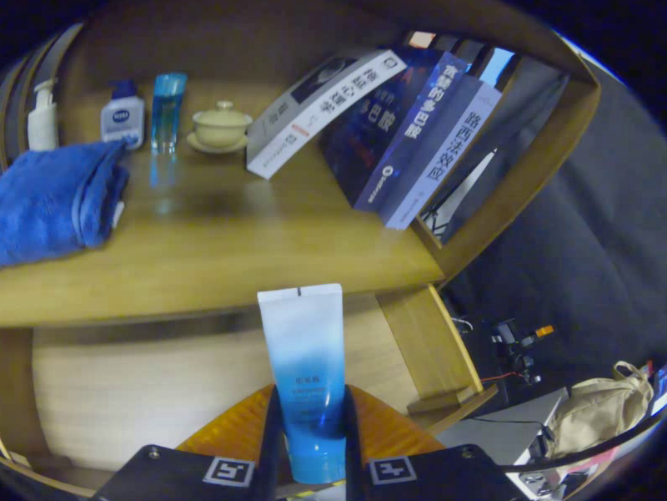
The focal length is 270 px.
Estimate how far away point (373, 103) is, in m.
0.258
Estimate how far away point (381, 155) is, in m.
0.259
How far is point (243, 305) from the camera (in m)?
0.205
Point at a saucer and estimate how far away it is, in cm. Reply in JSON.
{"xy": [210, 149], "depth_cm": 29.6}
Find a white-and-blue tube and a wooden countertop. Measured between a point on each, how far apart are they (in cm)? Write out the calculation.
White-and-blue tube: pixel (304, 369), depth ~ 11.9 cm
Wooden countertop: pixel (208, 260), depth ~ 21.7 cm
Difference across the image ~ 10.9 cm
Depth difference = 21.7 - 11.9 = 9.8 cm
Total distance = sqrt(difference across the image**2 + depth difference**2) = sqrt(10.9**2 + 9.8**2) = 14.7 cm
